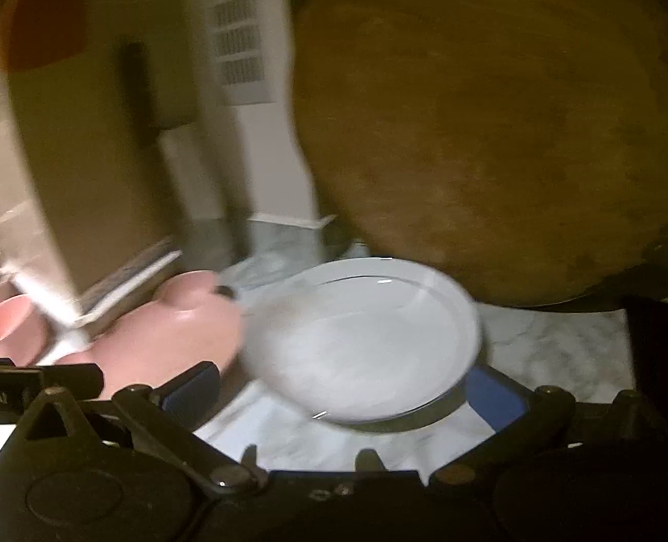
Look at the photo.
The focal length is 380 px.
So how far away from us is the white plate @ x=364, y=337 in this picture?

Approx. 35.3 centimetres.

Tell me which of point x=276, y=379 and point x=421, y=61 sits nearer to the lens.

Point x=421, y=61.

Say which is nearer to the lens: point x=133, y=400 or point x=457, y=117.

Point x=133, y=400.

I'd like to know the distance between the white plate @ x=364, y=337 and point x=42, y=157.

Approx. 35.1 centimetres.

